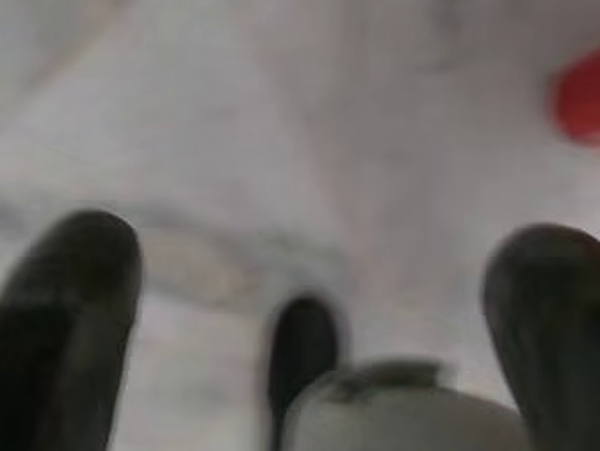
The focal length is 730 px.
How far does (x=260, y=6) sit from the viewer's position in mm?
644

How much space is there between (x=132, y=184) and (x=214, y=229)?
0.272 ft

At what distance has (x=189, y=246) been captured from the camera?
0.645 meters

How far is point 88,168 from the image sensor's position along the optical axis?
25.02 inches

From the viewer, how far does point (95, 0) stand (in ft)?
2.071

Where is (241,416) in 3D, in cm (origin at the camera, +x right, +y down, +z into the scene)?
(-5.4, 17.3, 65.4)

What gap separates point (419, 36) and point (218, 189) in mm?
229

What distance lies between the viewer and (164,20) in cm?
63.6

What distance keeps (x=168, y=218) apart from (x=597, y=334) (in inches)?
23.12

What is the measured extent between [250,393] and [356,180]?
0.214 meters

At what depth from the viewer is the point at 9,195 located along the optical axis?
632mm

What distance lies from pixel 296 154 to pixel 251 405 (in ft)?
0.754

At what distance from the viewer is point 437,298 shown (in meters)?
0.664

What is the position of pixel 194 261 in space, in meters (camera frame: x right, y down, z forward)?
(-0.095, 0.033, 0.646)

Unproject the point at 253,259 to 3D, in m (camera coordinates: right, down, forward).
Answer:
(-0.043, 0.031, 0.650)

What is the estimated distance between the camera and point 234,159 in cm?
64.5

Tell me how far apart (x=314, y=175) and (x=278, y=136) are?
0.047 m

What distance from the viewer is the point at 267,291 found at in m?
0.652
